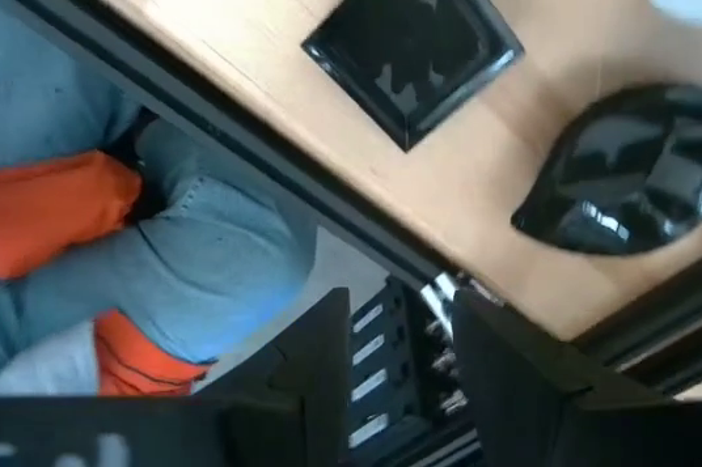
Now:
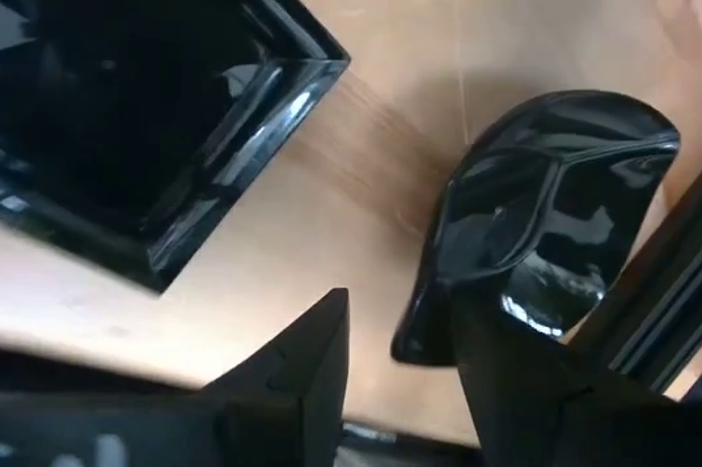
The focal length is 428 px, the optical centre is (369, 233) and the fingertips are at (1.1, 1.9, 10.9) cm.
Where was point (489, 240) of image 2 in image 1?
[598, 172]
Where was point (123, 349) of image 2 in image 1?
[377, 185]
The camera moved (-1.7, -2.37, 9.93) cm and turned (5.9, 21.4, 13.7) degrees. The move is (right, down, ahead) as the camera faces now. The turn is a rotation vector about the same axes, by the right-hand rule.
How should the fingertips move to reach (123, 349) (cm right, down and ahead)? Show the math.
In image 1: (377, 185)
Lens distortion: small
Without the rotation = (377, 185) rotated by (-5.9, -21.4, -13.7) degrees = (205, 247)
Parallax in y = 247 − 349 = -102 px
Pixels from centre = 247 − 233 = 14 px
Depth = (focal length × move down − pixels from centre × move ahead) ÷ parallax = (428 × (-2.37) − 14 × 9.93) ÷ (-102) = (-1014.36 − 139.02) ÷ (-102) = -1153.38 ÷ (-102) = 11.3 cm
Right of the camera = (x − centre x) × depth ÷ focal length = (123 − 369) × 11.3 ÷ 428 = -6.5 cm
Down from the camera = (y − centre y) × depth ÷ focal length = (349 − 233) × 11.3 ÷ 428 = 3.1 cm
From the fingertips = (right, down, depth) − fingertips = (-6.5, 3.1, 11.3) − (1.1, 1.9, 10.9) = (-7.6, 1.2, 0.4) cm
Between the fingers? no
